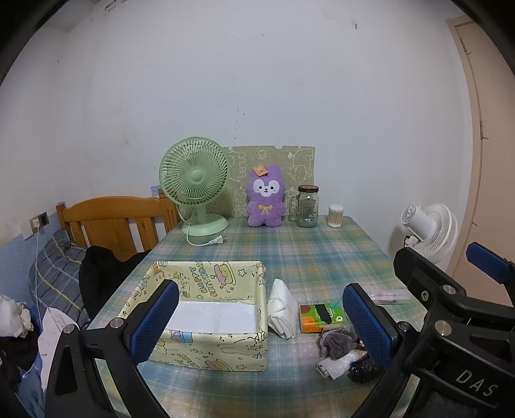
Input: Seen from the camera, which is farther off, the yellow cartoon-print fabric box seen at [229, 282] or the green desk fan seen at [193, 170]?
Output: The green desk fan.
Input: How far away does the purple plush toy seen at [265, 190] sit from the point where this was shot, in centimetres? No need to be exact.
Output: 68 cm.
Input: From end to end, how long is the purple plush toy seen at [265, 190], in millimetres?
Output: 182 mm.
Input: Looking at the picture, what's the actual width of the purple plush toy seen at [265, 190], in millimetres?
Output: 127 mm.
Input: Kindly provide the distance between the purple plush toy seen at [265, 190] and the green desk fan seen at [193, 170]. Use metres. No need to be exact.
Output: 0.26 m.
